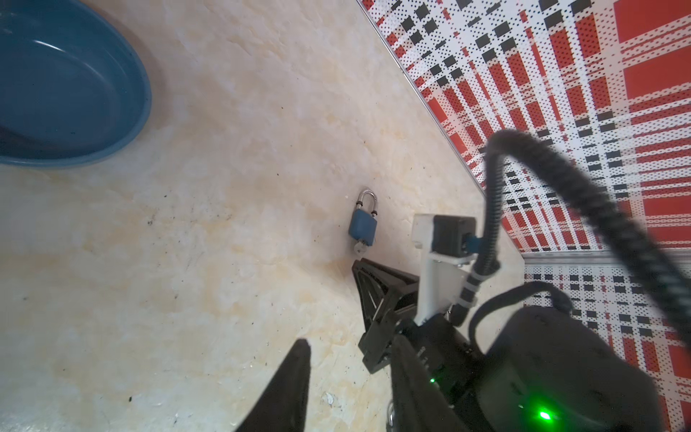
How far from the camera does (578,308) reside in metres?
0.764

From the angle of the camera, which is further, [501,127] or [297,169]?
[501,127]

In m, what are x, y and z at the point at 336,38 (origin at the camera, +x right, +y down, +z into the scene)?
(-0.023, -0.267, 0.396)

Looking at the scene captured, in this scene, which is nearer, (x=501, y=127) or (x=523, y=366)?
(x=523, y=366)

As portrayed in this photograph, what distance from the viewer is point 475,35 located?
0.467m

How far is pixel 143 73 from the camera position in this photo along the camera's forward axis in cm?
18.6

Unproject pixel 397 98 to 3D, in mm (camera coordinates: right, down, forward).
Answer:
(95, -215, 487)

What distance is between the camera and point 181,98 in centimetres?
24.1

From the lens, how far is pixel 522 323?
0.144 metres

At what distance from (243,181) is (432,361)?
0.247 m

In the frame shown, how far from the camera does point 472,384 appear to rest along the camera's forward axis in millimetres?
173

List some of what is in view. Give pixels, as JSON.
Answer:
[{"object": "blue bowl", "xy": [56, 85]}]

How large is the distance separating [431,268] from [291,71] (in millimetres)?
297

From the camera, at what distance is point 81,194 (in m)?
0.188

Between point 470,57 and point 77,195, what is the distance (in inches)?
24.66

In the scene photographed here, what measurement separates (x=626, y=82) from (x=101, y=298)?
30.96 inches

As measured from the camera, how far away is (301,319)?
0.294m

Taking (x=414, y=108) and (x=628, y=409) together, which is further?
(x=414, y=108)
